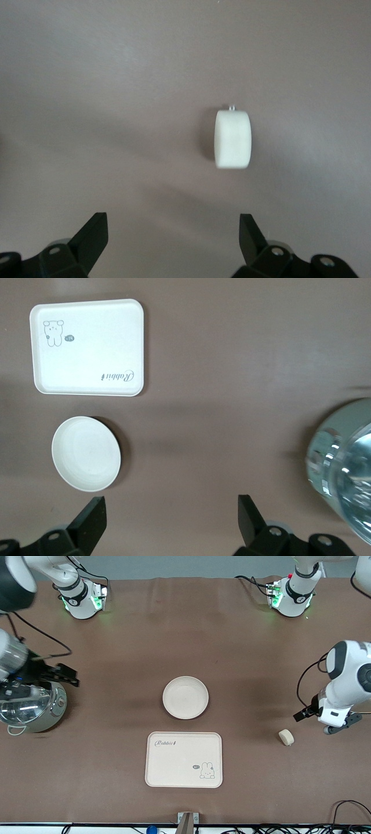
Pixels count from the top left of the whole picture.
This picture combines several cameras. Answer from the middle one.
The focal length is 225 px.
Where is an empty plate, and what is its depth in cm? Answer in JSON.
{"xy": [86, 453], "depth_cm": 59.1}
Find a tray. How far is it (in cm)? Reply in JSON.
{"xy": [88, 347], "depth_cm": 53.9}
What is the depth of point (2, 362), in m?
0.60
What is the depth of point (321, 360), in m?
0.44
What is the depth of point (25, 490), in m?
0.66
